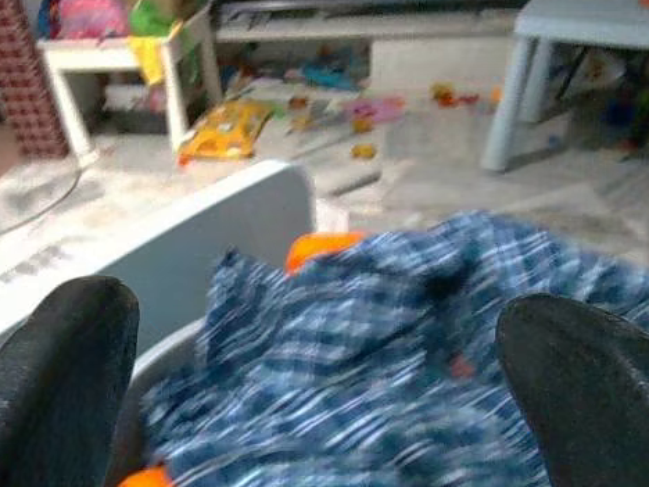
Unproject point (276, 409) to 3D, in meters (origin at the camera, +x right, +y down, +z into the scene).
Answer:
(-0.027, 0.093, 0.304)

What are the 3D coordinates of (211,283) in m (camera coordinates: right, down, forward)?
(-0.096, 0.034, 0.463)

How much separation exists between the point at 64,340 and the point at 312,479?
215 mm

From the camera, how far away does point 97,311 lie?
3.21 inches

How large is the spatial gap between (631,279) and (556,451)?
0.880 feet

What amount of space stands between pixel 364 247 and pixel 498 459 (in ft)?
0.440

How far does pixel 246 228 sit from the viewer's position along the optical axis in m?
0.489

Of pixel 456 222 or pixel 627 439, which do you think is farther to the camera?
pixel 456 222

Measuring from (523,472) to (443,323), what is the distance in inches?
3.62

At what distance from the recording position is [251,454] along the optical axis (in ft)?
0.923

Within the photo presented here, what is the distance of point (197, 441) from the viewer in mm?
300

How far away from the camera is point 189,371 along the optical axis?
0.411 m

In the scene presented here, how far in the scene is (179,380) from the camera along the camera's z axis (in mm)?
401

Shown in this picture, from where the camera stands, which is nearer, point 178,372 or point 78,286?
point 78,286

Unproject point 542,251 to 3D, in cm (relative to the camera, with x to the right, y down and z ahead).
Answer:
(12.4, 0.5, 32.8)

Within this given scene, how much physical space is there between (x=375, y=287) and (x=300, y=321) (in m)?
0.048

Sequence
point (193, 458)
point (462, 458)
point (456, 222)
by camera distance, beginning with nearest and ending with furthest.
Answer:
point (462, 458), point (193, 458), point (456, 222)

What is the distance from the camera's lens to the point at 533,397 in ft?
0.309

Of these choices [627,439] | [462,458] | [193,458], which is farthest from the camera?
[193,458]

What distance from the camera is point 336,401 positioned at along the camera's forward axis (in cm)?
28.8

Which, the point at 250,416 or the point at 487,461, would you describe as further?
the point at 250,416

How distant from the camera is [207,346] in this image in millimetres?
414
